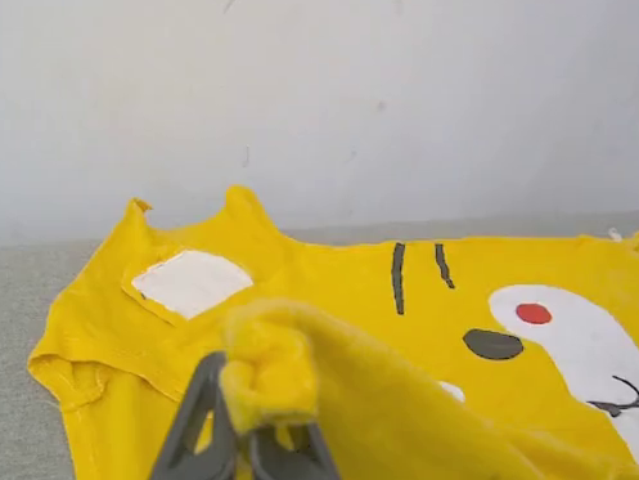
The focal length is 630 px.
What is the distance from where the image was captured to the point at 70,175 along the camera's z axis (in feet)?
1.712

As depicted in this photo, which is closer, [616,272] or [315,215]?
[616,272]

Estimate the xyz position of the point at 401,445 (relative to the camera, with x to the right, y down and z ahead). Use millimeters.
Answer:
(15, 37, 115)

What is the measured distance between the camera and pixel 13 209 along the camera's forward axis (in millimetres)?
518

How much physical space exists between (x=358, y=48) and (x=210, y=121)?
14.1 cm

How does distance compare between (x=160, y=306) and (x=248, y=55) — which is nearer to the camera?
(x=160, y=306)

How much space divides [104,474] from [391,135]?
0.447 metres

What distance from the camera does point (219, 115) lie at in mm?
545

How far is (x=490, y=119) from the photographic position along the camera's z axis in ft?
2.154

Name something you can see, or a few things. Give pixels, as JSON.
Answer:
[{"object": "garment", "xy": [372, 399]}]

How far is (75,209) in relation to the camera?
54.0cm

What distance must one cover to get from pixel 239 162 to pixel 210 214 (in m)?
0.057

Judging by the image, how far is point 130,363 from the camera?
1.003ft

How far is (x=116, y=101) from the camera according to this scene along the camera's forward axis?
502 millimetres

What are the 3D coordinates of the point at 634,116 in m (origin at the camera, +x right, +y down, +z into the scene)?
(0.335, -0.132, 0.720)

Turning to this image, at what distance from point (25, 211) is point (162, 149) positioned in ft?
0.420

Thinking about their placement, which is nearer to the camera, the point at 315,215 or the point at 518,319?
the point at 518,319

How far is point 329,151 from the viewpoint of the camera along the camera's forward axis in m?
0.608
